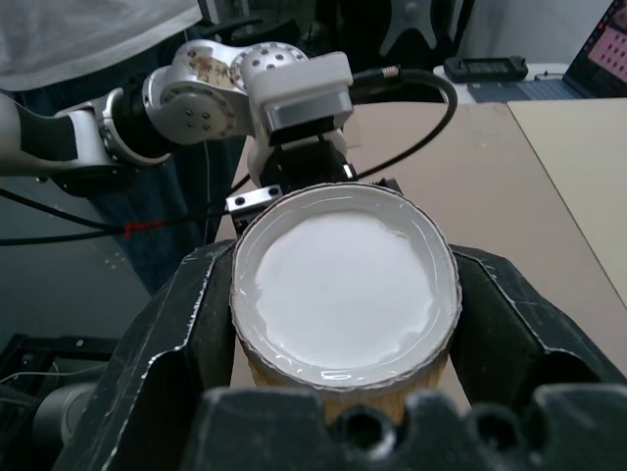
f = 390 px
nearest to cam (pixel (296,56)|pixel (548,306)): pixel (548,306)
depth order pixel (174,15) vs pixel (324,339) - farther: pixel (174,15)
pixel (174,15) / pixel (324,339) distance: 70 cm
